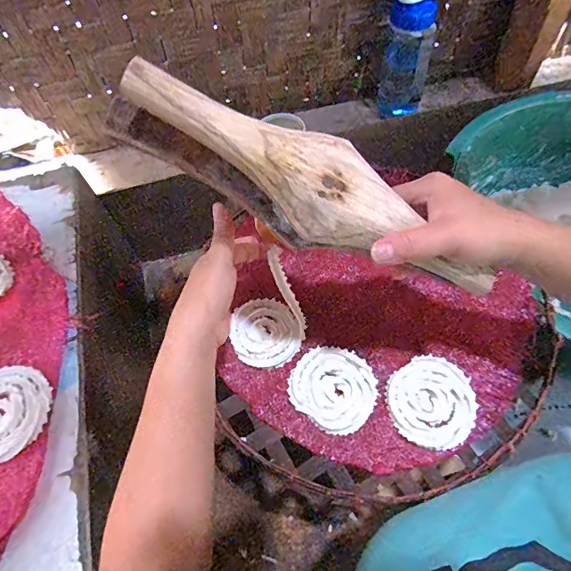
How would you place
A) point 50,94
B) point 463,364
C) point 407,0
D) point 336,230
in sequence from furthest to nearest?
point 50,94 → point 407,0 → point 463,364 → point 336,230

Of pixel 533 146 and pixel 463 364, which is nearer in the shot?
pixel 463 364

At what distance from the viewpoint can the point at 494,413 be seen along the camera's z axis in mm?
386

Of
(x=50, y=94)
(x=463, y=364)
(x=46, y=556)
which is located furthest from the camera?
(x=50, y=94)

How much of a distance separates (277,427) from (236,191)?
224mm

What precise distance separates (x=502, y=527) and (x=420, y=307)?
0.213 meters

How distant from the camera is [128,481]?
0.285 meters

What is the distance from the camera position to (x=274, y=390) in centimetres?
41.2

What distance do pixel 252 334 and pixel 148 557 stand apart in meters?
0.216

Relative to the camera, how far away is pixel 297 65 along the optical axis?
70.4 cm

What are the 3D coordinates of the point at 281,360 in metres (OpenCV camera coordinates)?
(-0.004, 0.076, 0.423)

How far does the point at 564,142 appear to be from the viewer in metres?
0.666

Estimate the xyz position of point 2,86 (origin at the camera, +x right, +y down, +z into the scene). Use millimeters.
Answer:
(-431, -304, 634)

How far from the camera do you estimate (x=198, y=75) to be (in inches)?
26.35

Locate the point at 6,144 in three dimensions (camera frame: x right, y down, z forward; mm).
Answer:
(-519, -263, 775)

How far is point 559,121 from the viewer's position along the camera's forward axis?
645 millimetres

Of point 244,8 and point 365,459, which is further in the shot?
point 244,8

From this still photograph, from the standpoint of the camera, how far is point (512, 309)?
43.7 cm

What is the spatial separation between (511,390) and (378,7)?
581 mm

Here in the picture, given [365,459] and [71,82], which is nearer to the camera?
[365,459]

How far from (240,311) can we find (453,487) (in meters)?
0.256

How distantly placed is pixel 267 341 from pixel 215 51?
1.570ft

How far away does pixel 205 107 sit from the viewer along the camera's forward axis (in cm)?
24.9
